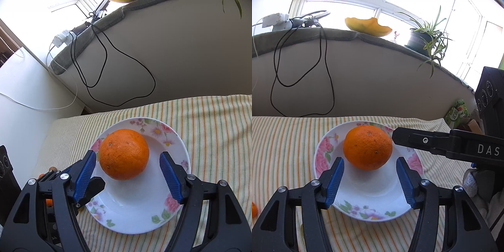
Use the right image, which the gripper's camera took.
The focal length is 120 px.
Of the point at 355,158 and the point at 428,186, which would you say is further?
the point at 355,158

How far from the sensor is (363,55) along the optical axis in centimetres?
34.2

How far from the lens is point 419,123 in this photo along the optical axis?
0.345 metres

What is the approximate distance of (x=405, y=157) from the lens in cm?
21.2

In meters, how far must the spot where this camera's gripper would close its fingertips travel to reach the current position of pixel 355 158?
0.037

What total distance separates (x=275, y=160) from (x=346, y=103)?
1.171 feet

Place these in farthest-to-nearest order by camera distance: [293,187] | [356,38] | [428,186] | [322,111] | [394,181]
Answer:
1. [322,111]
2. [356,38]
3. [394,181]
4. [293,187]
5. [428,186]

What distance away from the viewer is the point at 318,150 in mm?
152

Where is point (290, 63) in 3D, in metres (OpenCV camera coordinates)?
(-0.271, -0.200, 0.261)

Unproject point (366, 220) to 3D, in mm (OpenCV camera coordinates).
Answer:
(-11, 108, 105)

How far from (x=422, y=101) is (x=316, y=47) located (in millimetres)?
545

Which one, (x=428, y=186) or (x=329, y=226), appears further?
(x=329, y=226)

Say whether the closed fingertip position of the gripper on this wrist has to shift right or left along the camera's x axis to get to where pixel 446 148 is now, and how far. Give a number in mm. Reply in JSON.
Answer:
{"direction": "right", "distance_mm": 57}

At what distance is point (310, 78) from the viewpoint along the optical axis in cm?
33.0

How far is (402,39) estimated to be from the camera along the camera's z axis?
895 millimetres

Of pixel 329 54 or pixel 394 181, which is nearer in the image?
pixel 394 181

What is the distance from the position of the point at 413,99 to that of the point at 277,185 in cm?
59.6

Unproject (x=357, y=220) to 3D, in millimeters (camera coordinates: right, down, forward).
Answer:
(-26, 130, 126)

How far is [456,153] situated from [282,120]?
28.9 centimetres

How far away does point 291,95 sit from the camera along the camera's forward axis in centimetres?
33.8

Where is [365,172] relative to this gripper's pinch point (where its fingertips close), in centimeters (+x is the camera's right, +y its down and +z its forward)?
(-1.1, 3.6, 5.3)

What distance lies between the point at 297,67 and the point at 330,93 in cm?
15.9

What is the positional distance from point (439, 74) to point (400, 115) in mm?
299

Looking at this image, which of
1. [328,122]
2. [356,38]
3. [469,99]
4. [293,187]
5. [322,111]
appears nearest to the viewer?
[293,187]

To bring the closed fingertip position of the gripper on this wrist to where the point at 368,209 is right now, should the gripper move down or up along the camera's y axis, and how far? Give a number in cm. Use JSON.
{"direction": "down", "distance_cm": 6.8}

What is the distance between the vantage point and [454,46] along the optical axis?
1128mm

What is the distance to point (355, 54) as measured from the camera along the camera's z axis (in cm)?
33.3
